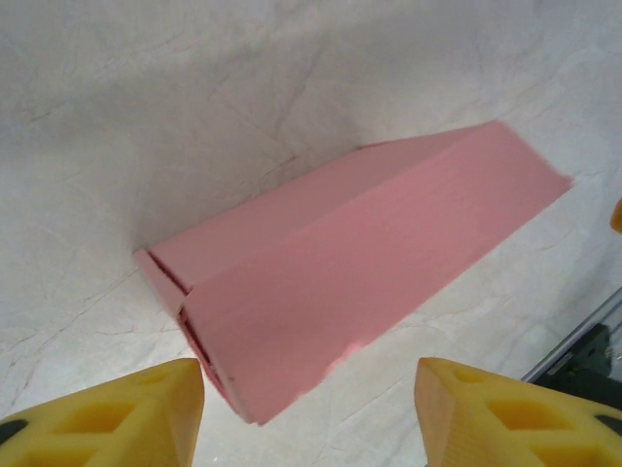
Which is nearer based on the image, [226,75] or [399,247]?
[399,247]

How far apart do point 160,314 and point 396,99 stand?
0.203 meters

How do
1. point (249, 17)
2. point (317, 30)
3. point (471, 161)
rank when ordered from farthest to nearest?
point (317, 30), point (249, 17), point (471, 161)

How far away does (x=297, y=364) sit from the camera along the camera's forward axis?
0.102 meters

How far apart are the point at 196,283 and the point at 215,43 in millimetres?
147

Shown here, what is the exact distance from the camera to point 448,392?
0.073 meters

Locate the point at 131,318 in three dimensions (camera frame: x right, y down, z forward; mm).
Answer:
(-88, 42, 192)

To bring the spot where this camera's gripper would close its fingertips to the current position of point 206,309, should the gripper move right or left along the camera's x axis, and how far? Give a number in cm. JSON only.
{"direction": "left", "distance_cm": 2.7}

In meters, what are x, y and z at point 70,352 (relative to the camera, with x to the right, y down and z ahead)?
(-0.112, 0.056, 0.180)

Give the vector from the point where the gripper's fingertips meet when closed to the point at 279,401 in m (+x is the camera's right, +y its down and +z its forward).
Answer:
(-0.007, 0.008, 0.005)

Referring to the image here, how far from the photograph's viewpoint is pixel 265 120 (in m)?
0.217

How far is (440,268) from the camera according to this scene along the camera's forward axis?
125mm

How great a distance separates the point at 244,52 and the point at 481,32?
7.99 inches

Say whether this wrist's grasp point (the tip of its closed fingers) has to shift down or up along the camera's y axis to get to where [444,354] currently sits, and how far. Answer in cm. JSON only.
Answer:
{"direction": "down", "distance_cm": 6.5}

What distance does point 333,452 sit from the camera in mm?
269

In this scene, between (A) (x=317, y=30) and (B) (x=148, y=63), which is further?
(A) (x=317, y=30)

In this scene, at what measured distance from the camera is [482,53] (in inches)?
11.81

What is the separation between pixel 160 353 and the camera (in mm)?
201

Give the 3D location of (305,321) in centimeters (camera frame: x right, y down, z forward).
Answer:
(0.0, 2.4, 10.7)

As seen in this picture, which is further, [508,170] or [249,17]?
[249,17]

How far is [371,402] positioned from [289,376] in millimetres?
208

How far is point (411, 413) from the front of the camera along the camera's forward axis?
1.000ft

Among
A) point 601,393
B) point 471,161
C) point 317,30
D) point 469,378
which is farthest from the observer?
point 601,393

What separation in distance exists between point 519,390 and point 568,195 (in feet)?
1.299

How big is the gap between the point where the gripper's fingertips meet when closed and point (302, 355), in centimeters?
1.1

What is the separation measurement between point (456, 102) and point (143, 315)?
10.35 inches

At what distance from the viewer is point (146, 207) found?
190 mm
